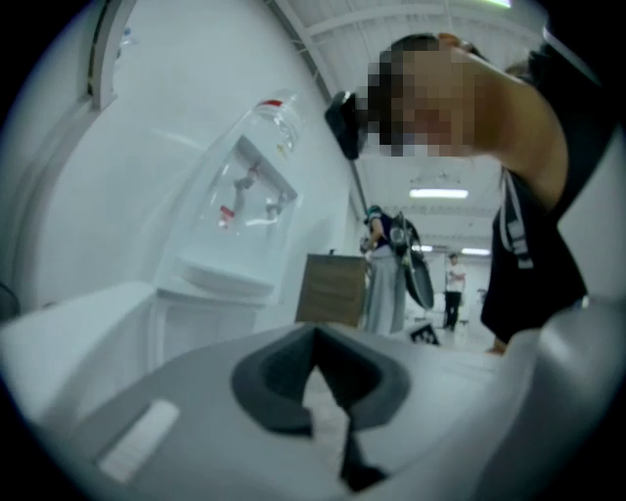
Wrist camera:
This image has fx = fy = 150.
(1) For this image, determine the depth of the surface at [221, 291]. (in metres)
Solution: Approximately 0.255m.
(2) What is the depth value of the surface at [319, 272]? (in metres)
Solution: Approximately 1.109m.
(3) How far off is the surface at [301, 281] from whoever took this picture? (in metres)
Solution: Approximately 1.131m.
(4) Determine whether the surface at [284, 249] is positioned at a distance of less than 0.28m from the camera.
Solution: No.
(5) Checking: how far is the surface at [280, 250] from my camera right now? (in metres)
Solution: Approximately 0.418m.
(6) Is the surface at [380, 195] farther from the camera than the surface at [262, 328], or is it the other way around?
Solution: The surface at [380, 195].
